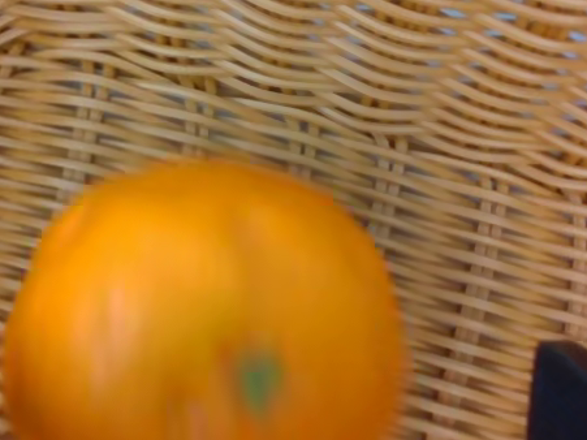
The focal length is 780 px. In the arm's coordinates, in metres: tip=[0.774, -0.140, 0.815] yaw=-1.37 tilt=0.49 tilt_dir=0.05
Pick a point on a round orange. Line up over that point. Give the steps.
Round orange: pixel (203, 346)
Going straight down, the gripper lands at: (220, 367)
Gap right in the picture: about -0.003 m
Gap up in the picture: about 0.005 m
Picture right, in the arm's axes = (cos(yaw), sin(yaw)) = (cos(-1.37), sin(-1.37)) = (0.199, -0.980)
Picture up, in the arm's axes = (-sin(yaw), cos(yaw)) = (0.980, 0.199)
Move = gap right * picture right + gap up * picture up = -0.003 * (0.199, -0.980) + 0.005 * (0.980, 0.199) = (0.004, 0.004) m
Target = tip + move = (0.774, -0.140) + (0.004, 0.004) = (0.778, -0.136) m
Distance to move = sqrt(0.004^2 + 0.004^2) = 0.006 m
Lined up before the move (within 0.02 m)? 0.006 < 0.02, so yes
